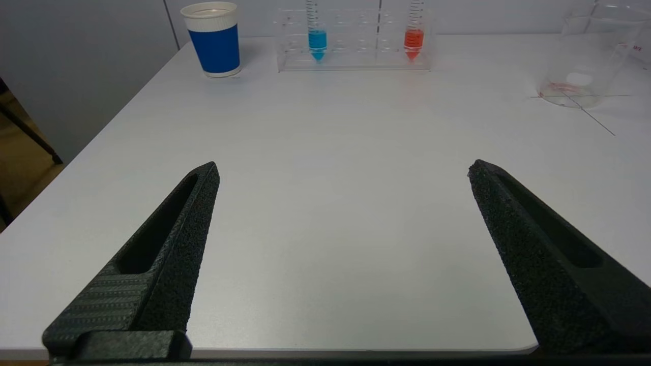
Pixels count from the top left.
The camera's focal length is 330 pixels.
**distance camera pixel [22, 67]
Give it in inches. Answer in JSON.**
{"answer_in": 29.6}

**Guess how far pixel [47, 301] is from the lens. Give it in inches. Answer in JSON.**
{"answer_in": 9.3}

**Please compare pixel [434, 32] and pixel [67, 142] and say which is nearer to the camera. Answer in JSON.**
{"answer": "pixel [434, 32]"}

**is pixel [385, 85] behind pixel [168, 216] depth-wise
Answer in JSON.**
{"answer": true}

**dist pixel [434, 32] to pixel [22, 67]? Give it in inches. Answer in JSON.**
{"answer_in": 35.9}

